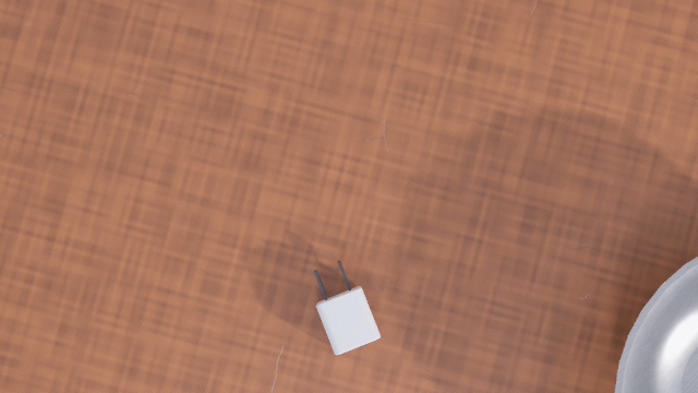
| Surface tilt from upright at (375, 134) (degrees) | 90 |
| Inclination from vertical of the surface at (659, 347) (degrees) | 52 |
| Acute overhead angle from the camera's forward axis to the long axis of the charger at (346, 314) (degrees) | 22 |
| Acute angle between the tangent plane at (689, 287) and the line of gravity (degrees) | 37 |
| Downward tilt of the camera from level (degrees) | 87 |
